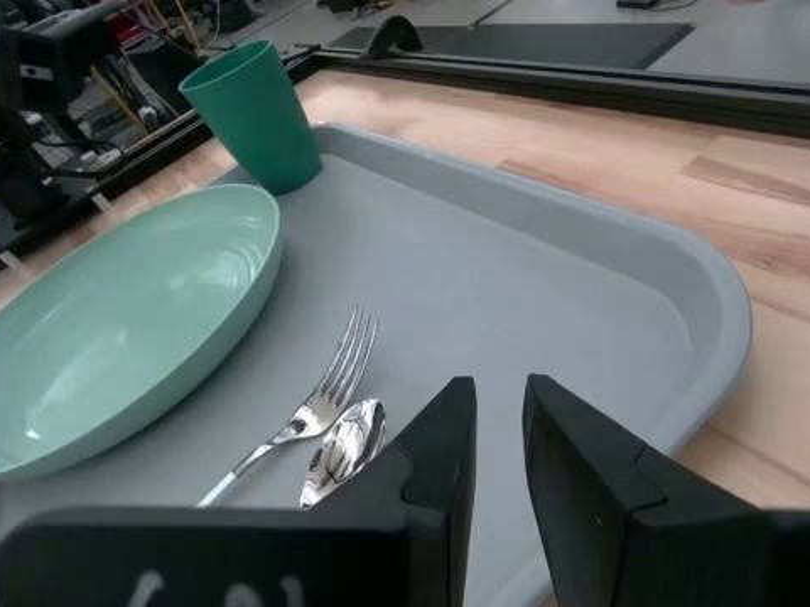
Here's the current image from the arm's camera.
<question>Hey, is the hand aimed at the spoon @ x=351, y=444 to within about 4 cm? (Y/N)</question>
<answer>N</answer>
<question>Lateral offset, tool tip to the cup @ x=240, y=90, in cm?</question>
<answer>Left: 15.9 cm</answer>
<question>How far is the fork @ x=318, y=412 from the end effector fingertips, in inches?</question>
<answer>6.9 in</answer>
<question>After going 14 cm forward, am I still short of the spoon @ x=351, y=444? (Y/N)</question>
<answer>N</answer>
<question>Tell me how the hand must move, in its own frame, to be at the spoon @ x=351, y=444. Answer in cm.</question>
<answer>Left: 5.2 cm, then down: 8.0 cm, then forward: 10.3 cm</answer>
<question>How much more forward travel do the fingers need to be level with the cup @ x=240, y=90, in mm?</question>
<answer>325 mm</answer>
